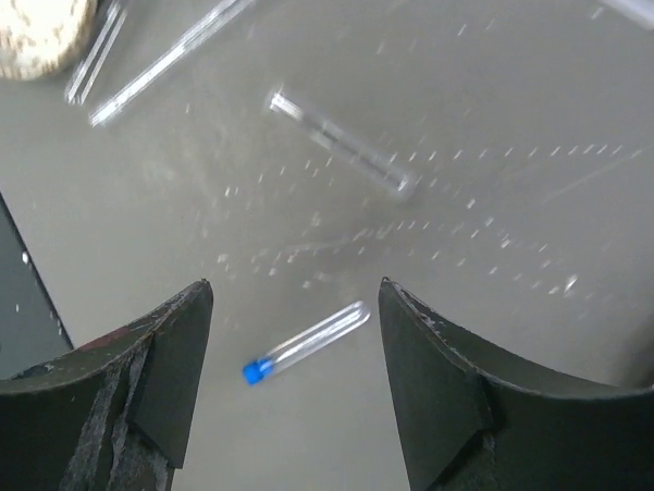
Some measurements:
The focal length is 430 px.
State the lateral offset of the cap @ column 258, row 368 with respect to the gripper tips. [m]

Roughly 0.026 m to the left.

Give the along-axis distance from the fingertip plane to the cap @ column 258, row 368. [m]

Something like 0.027 m.

